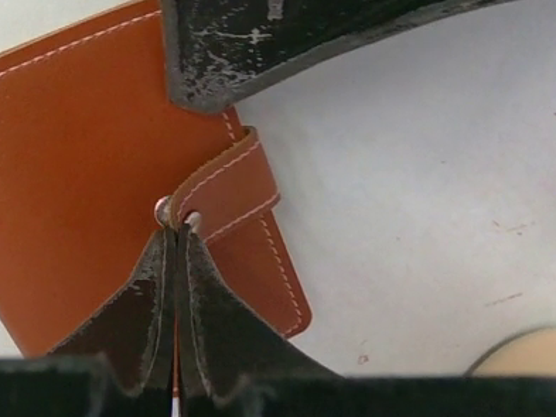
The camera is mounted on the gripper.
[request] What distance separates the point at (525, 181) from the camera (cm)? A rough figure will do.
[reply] 22 cm
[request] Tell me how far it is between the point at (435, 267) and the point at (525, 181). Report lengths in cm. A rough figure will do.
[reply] 4 cm
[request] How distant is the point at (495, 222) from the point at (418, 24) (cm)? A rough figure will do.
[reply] 13 cm
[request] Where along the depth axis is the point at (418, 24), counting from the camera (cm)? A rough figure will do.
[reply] 10 cm
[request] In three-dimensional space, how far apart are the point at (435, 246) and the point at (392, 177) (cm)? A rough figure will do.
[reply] 3 cm
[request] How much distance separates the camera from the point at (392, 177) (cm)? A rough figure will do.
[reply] 20 cm
